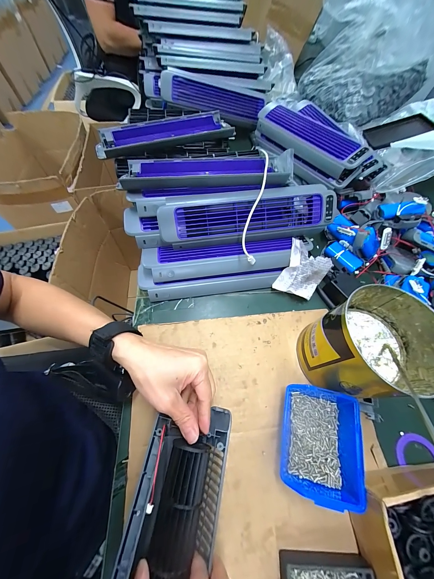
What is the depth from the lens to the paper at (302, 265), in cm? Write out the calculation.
Edge pixels: (301, 240), (280, 291)
Real size parallel to the image plane ~ 9.7 cm
Apparent size = sqrt((301 - 280)**2 + (291 - 240)**2) = 55 px
Focal length ~ 210 px
Depth = focal length * real size / apparent size = 210 * 9.7 / 55 = 37.0 cm
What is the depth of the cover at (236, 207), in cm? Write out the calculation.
Edge pixels: (157, 225), (336, 207)
Real size parallel to the image plane ~ 30.2 cm
Apparent size = sqrt((336 - 157)**2 + (225 - 207)**2) = 180 px
Depth = focal length * real size / apparent size = 210 * 30.2 / 180 = 35.2 cm
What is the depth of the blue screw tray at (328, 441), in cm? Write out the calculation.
Edge pixels: (322, 388), (322, 507)
Real size parallel to the image plane ~ 14.8 cm
Apparent size = 507 - 388 = 119 px
Depth = focal length * real size / apparent size = 210 * 14.8 / 119 = 26.1 cm
